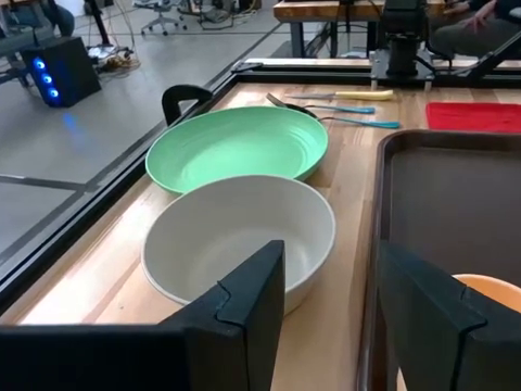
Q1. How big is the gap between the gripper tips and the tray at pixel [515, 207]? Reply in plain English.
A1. Straight-line range from the fingertips to the tray at pixel [515, 207]: 38.5 cm.

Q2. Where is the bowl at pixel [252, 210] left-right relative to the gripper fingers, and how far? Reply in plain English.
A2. The left-right offset of the bowl at pixel [252, 210] with respect to the end effector is 6.9 cm left.

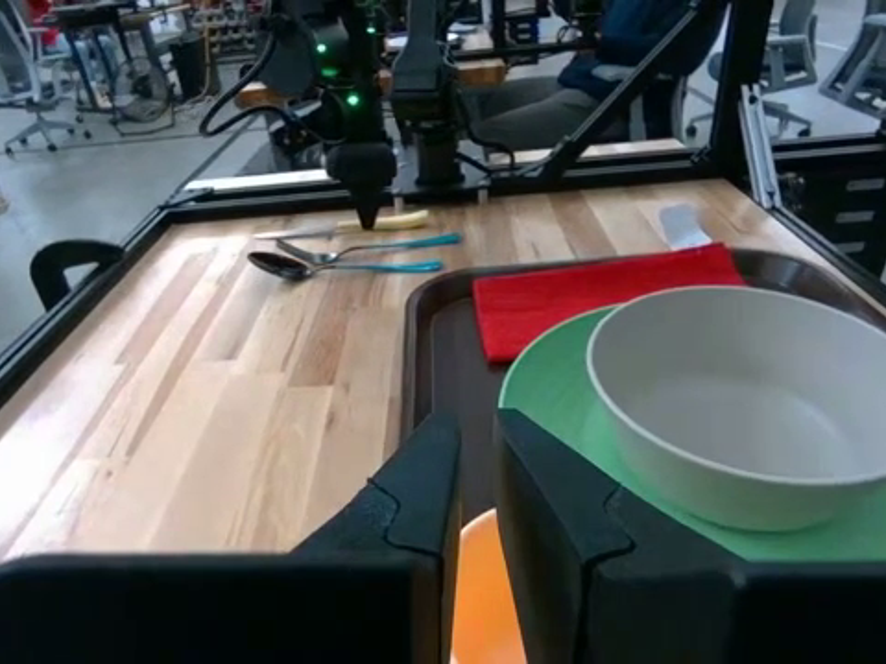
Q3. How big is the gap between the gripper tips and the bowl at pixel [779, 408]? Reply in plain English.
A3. Straight-line range from the fingertips to the bowl at pixel [779, 408]: 34.1 cm.

